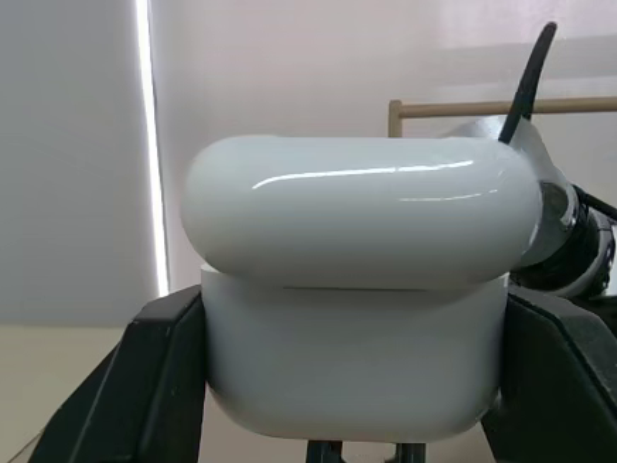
Can you tell if point <575, 187> is more than 230 millimeters away from the camera? Return a boolean. Answer: True
Depth reading at point <562, 206>, in millimeters? Answer: It's 281 millimeters away.
Between point <562, 206> and point <496, 268>, how far is it, in millimeters? Answer: 227 millimeters
distance camera point <128, 378>
Report lengths in millimeters. Answer: The depth is 68 millimeters.
